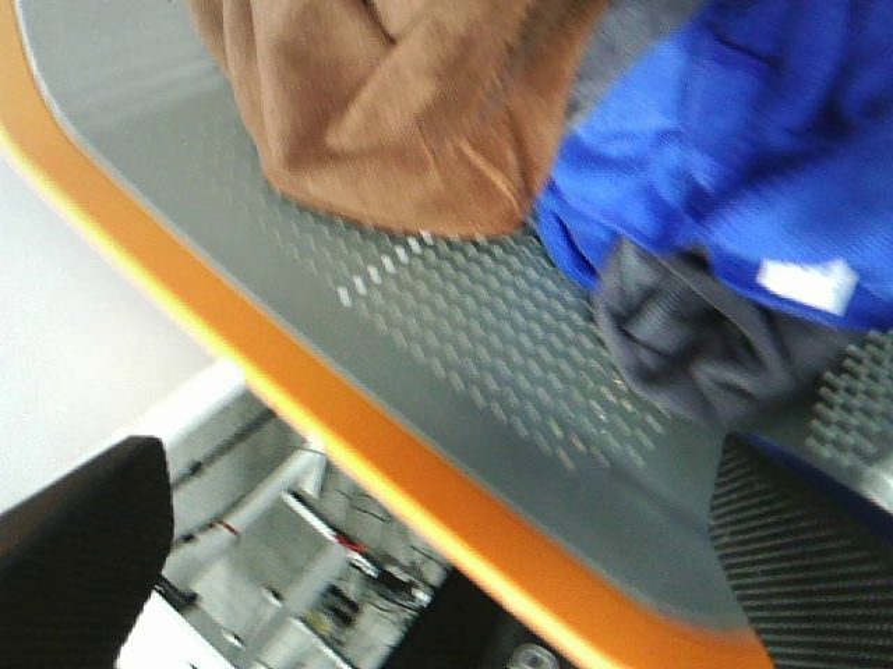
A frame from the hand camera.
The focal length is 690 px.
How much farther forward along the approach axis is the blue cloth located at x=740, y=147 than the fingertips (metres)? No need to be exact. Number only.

0.14

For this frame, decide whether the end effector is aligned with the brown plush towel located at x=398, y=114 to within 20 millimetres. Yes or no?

No

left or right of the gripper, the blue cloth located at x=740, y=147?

right

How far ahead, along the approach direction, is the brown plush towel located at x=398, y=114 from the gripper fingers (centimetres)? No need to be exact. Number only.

17

